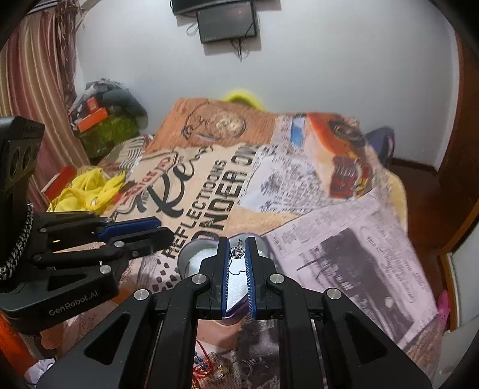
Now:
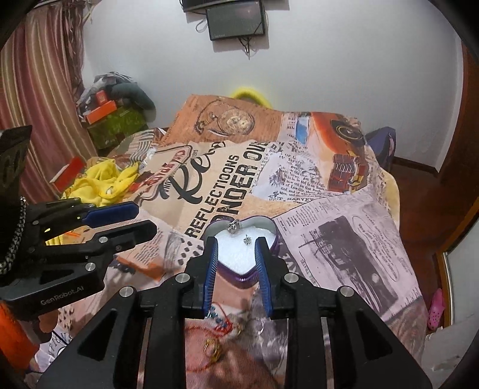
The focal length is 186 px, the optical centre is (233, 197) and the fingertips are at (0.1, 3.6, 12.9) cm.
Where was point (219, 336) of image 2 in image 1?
[198, 377]
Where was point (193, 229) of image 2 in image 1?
[171, 249]
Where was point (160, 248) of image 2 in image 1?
[132, 271]
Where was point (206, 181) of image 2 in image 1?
[189, 191]
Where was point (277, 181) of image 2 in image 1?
[270, 189]
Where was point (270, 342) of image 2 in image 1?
[260, 386]
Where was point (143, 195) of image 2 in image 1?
[119, 208]
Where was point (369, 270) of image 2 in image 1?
[382, 294]
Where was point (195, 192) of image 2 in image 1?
[175, 204]
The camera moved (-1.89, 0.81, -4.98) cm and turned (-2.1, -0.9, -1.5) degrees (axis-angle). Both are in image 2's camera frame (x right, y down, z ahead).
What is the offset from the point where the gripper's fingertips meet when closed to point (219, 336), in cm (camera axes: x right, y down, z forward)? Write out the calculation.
In image 1: (198, 377)
Lens distortion: too large to triangulate
Estimated depth ≈ 16.4 cm
Right of the camera ≈ -1.6 cm
Down from the camera ≈ 15.5 cm
From the fingertips = (right, down, depth) − fingertips = (-1.6, 15.5, 16.4) − (0.1, 3.6, 12.9) = (-1.7, 11.9, 3.5) cm
If I closed now, would that point be between the fingertips? no
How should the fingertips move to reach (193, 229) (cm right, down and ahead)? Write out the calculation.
In image 1: (171, 249)
Lens distortion: too large to triangulate
Estimated depth ≈ 29.6 cm
Right of the camera ≈ -6.5 cm
Down from the camera ≈ 5.2 cm
From the fingertips = (right, down, depth) − fingertips = (-6.5, 5.2, 29.6) − (0.1, 3.6, 12.9) = (-6.6, 1.6, 16.7) cm
If I closed now, would that point be between the fingertips? no
